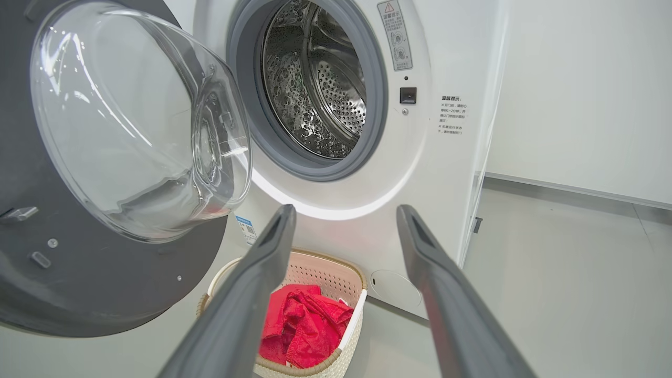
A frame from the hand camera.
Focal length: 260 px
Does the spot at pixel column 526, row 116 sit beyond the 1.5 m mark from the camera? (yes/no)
No.
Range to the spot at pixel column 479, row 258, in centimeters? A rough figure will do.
64 cm.
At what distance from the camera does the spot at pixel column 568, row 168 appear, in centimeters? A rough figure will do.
71 cm.
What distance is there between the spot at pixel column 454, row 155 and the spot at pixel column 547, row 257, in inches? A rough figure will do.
20 in.
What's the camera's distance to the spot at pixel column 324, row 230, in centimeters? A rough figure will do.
52 cm.
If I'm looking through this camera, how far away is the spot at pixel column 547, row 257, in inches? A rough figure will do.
24 in.
